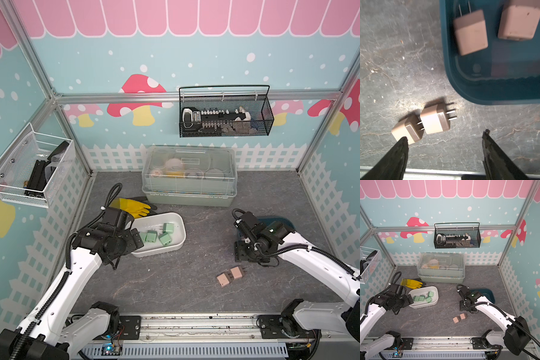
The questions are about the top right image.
Is point (472, 162) less than 600 mm out from the lens? (yes/no)

Yes.

Is point (467, 124) less than 110 mm out from the lens? (yes/no)

No.

Is point (438, 58) less than 300 mm out from the lens? (yes/no)

Yes.

Is point (519, 163) less than 140 mm out from the lens? (yes/no)

No.

Is point (477, 40) less than 70 mm out from the lens? (yes/no)

No.

Is point (455, 56) less than 200 mm out from the lens? (yes/no)

Yes.

Let me know the depth of point (434, 40). Measure in millimeters. Reply in plain English.

It's 166 mm away.

Point (477, 40) to point (455, 56), how far, in millimeters? Reply in plain English.

roughly 44 mm

